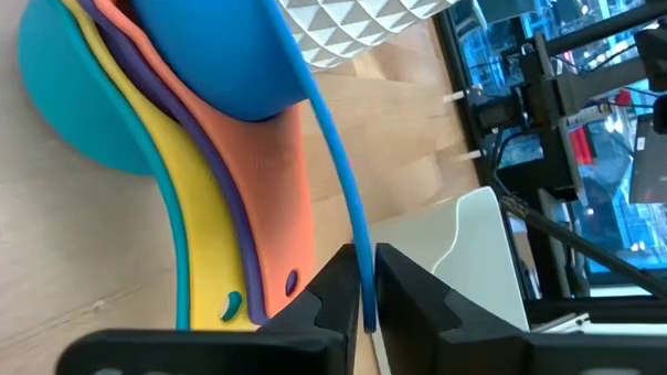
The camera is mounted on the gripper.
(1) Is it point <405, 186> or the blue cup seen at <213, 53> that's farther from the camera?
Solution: point <405, 186>
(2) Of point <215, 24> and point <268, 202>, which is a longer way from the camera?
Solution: point <268, 202>
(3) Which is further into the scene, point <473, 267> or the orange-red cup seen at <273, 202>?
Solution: point <473, 267>
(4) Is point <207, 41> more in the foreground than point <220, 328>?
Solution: yes
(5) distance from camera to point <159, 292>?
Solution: about 14.5cm
